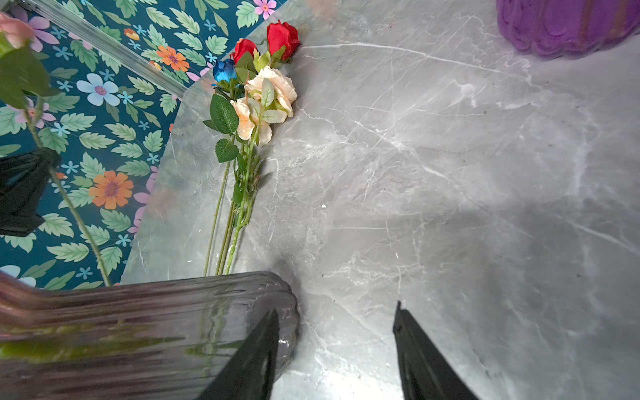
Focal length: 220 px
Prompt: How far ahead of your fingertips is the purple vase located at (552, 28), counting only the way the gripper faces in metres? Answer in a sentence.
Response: Depth-wise, along the approach, the purple vase located at (552, 28) lies in front of the fingers by 0.129 meters.

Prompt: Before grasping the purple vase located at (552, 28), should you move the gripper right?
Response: Yes.

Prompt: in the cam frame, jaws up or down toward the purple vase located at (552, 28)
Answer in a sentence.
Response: Aiming the end effector at the purple vase located at (552, 28) requires, in the camera image, a move up.

